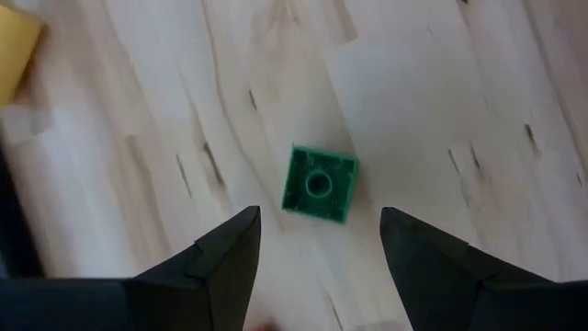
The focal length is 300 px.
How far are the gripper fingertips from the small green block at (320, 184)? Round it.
4 cm.
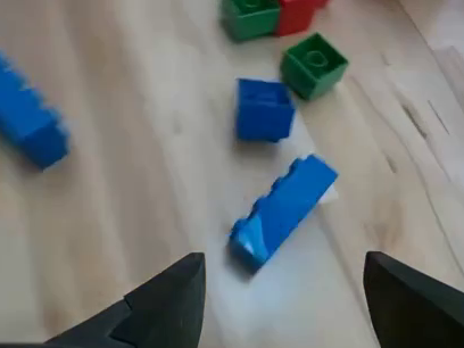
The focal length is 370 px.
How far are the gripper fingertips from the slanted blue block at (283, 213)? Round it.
8 cm.
